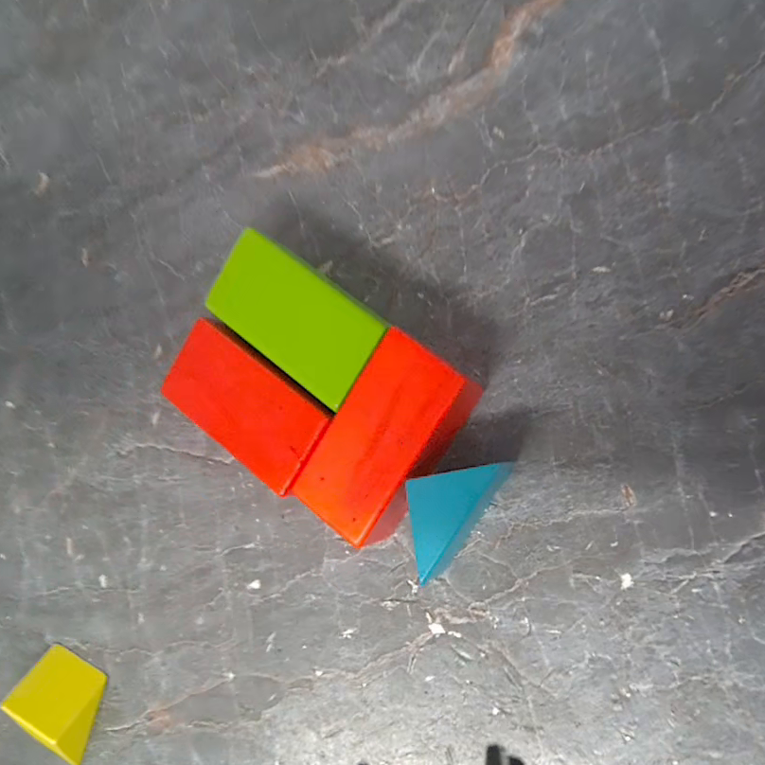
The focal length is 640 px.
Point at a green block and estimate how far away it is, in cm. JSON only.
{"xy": [304, 324], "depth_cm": 20.5}
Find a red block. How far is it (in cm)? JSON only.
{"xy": [254, 411], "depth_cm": 21.0}
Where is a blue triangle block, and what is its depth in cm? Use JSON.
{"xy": [450, 497], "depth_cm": 19.7}
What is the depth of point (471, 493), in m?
0.198
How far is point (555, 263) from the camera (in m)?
0.210
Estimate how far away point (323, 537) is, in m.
0.234
